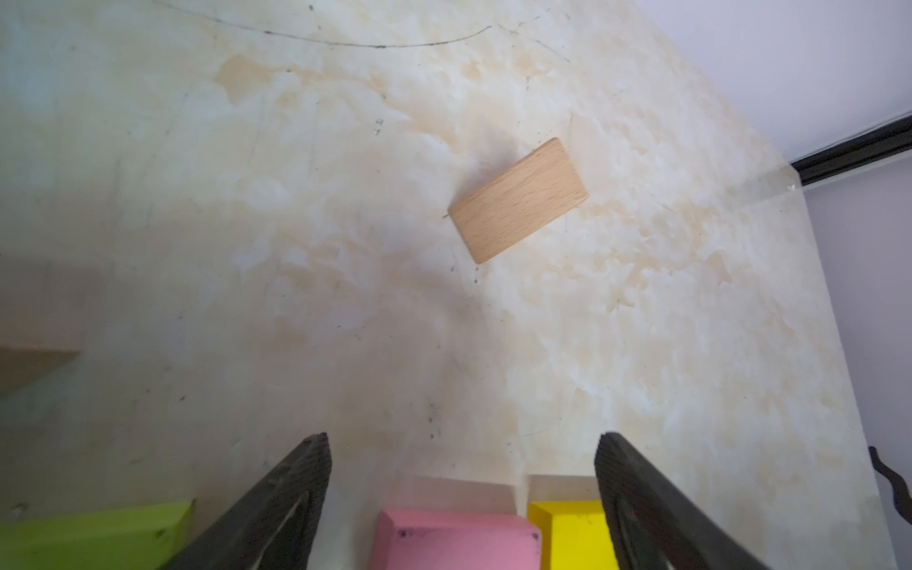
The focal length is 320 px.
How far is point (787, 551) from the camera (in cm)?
23.5
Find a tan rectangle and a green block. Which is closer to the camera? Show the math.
Tan rectangle: at (517, 199), depth ≈ 14.3 cm
Green block: at (94, 533), depth ≈ 7.0 cm
Depths: 7.0 < 14.3
Closer: green block
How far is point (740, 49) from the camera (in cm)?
37.3
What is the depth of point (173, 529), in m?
0.074
